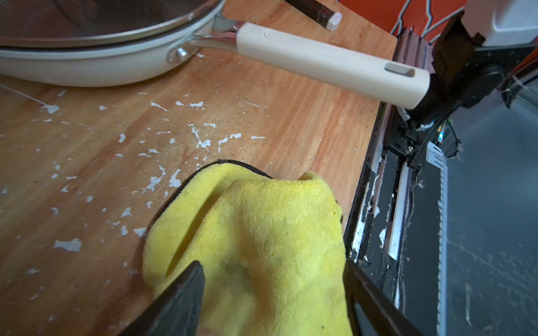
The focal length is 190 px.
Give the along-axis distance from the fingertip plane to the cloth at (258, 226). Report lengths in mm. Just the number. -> 50
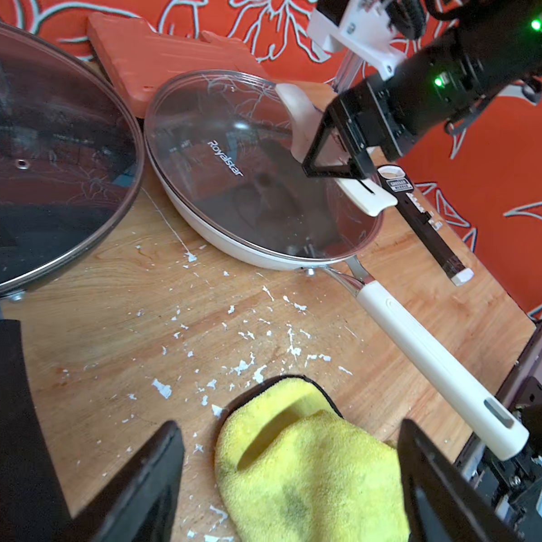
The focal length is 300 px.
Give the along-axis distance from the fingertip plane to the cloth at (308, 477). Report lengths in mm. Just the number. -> 91
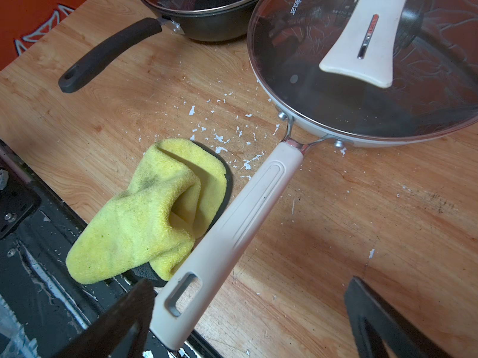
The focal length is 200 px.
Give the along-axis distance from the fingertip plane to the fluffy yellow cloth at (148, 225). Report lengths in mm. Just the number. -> 107
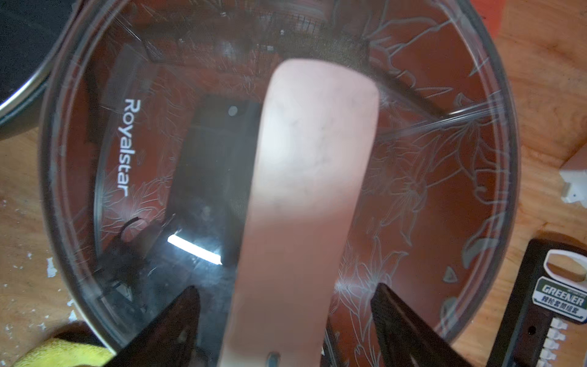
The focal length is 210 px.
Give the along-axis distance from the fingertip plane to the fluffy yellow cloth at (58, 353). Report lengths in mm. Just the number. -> 44
